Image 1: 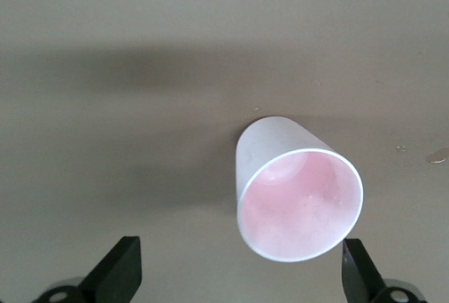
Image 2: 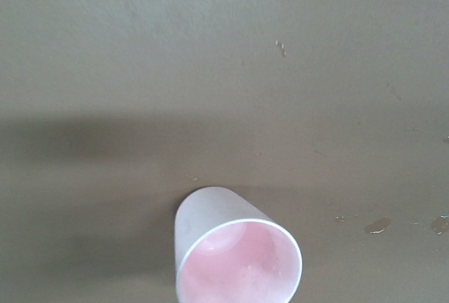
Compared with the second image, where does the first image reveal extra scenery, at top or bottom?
Bottom.
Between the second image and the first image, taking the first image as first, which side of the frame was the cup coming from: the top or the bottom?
The top.
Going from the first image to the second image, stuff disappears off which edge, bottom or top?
Bottom.
